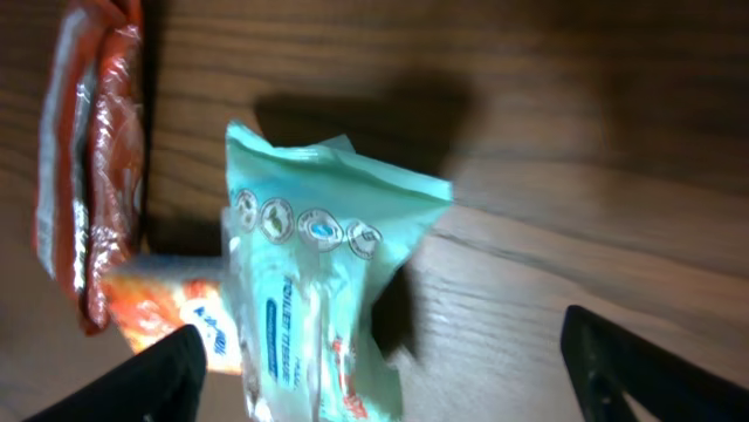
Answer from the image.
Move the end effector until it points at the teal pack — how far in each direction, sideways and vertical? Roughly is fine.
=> Left by 1 centimetre, then up by 2 centimetres.
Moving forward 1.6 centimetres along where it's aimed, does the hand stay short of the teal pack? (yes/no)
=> Yes.
